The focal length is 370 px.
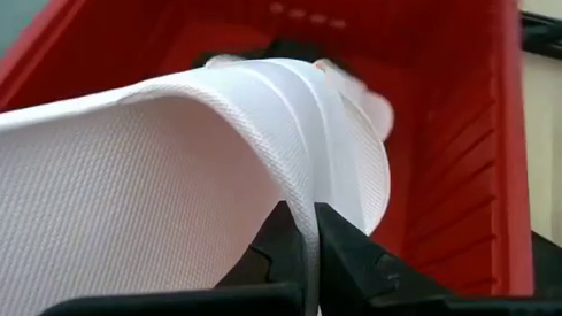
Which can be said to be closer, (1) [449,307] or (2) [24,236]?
(1) [449,307]

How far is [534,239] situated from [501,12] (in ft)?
0.890

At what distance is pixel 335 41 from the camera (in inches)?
22.82

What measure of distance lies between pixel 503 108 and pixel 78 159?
1.088ft

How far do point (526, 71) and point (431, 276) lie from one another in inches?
17.20

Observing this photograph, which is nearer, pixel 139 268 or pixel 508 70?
pixel 139 268

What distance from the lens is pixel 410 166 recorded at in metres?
0.515

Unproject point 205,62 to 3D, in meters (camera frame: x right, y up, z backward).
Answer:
(-0.110, 0.139, -0.536)

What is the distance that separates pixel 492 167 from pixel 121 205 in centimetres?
28.6

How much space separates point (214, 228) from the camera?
0.528ft

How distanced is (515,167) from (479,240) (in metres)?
0.065

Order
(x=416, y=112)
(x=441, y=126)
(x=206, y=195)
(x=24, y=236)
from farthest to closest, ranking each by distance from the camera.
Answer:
(x=416, y=112) → (x=441, y=126) → (x=206, y=195) → (x=24, y=236)

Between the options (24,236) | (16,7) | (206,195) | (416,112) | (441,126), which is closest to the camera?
(24,236)

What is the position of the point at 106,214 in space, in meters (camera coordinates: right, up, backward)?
(-0.067, -0.022, -0.142)

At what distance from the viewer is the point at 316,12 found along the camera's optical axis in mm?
542

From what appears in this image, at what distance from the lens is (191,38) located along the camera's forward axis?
0.586 metres

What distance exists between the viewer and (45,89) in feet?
1.095

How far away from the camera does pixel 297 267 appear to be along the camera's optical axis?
0.227 feet

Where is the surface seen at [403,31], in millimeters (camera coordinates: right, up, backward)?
(175, 181, -530)

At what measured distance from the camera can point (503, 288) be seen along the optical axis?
10.08 inches

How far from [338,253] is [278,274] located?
0.016 metres

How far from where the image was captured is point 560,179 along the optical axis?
0.516 m

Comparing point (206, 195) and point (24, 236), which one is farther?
point (206, 195)
